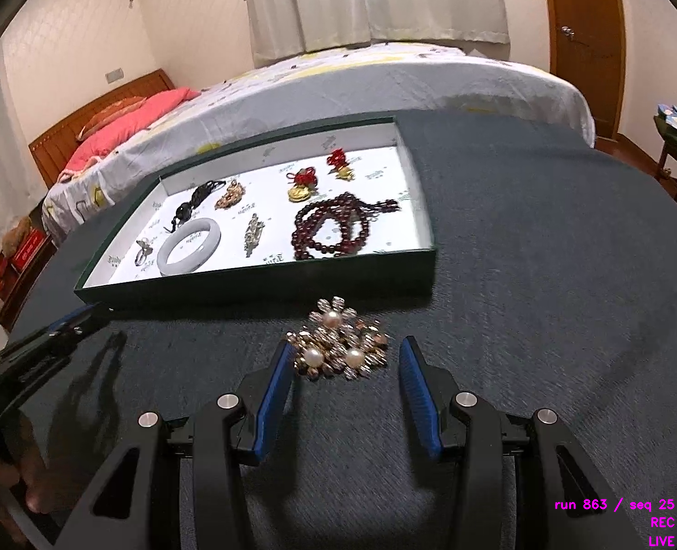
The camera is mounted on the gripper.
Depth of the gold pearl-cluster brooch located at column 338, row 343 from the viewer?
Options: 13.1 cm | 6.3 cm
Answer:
13.1 cm
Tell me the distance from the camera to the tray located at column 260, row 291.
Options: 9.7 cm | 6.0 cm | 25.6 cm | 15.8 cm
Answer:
15.8 cm
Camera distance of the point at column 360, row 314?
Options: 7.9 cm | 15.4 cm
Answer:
15.4 cm
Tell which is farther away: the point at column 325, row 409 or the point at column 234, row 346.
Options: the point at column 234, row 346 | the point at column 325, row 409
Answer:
the point at column 234, row 346
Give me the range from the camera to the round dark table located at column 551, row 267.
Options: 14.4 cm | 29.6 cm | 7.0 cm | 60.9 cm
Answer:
14.4 cm
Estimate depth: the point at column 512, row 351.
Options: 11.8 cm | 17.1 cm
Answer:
11.8 cm
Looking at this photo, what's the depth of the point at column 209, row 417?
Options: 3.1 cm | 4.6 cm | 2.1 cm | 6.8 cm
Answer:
6.8 cm
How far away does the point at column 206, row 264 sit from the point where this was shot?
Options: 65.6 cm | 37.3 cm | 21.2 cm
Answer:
21.2 cm
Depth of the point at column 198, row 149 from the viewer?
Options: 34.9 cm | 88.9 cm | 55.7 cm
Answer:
55.7 cm
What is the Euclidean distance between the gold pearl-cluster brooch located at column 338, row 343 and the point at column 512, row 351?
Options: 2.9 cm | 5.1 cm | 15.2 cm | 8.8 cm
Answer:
8.8 cm
